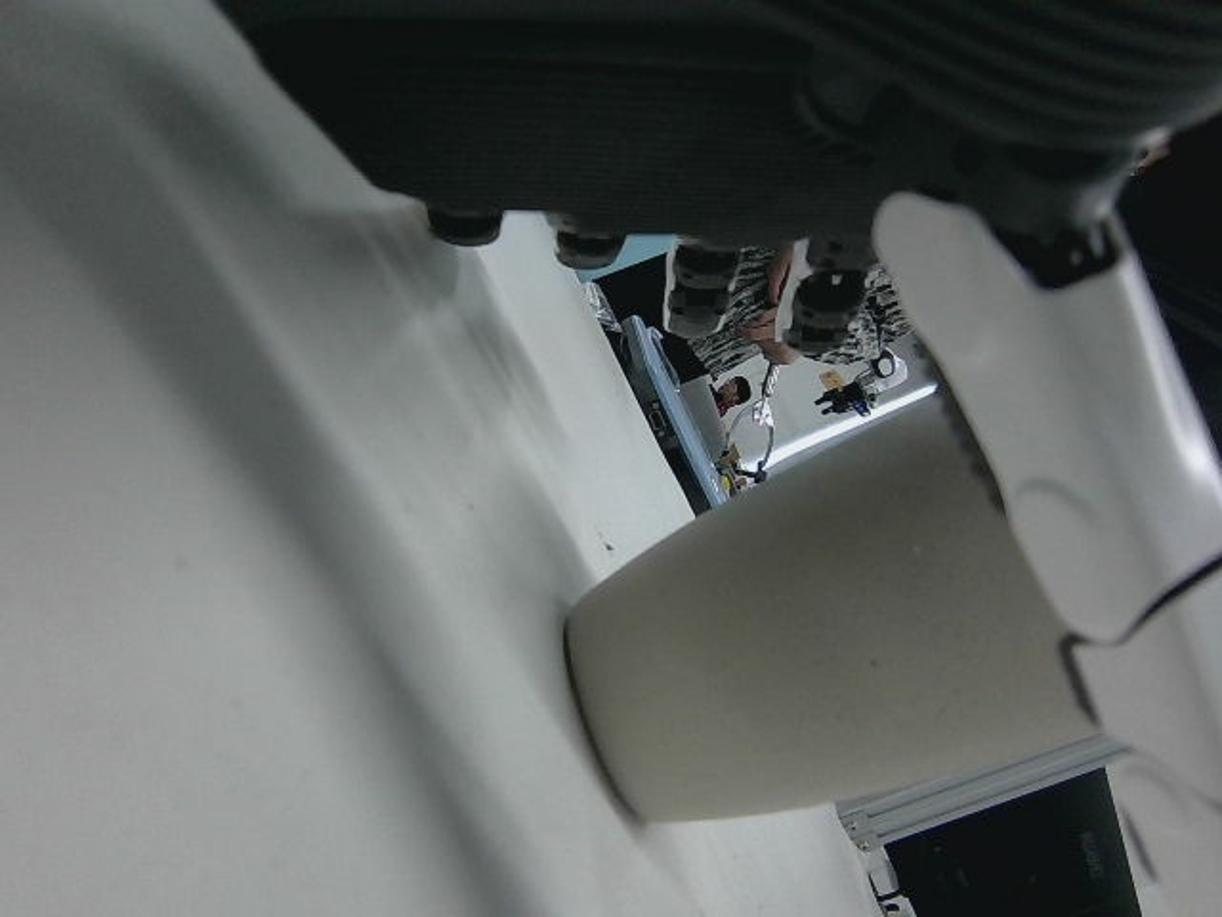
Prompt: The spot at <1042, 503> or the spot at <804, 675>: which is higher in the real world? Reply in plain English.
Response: The spot at <1042, 503> is higher.

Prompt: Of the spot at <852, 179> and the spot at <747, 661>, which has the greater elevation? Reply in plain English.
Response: It's the spot at <852, 179>.

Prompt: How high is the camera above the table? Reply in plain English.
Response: The camera is at 5 centimetres.

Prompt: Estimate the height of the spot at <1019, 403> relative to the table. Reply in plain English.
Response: It's 8 centimetres up.

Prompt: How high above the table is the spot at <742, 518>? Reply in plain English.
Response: Its height is 5 centimetres.

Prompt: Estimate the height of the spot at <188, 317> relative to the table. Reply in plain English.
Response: It's 0 centimetres up.

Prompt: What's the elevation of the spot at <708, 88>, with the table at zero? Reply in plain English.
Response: It's 6 centimetres up.

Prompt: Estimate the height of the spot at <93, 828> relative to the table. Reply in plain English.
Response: It's 0 centimetres up.

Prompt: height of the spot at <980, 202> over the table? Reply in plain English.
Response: It's 8 centimetres up.

